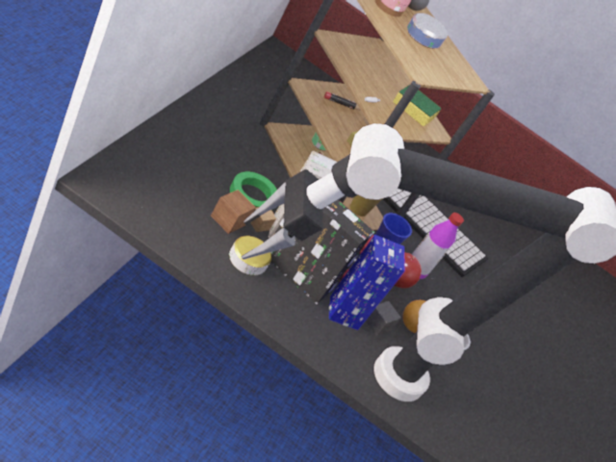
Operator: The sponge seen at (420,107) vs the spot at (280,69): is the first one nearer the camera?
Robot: Yes
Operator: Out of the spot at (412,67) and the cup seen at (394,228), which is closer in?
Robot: The spot at (412,67) is nearer.
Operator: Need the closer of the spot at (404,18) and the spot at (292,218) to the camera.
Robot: Closer: the spot at (292,218)
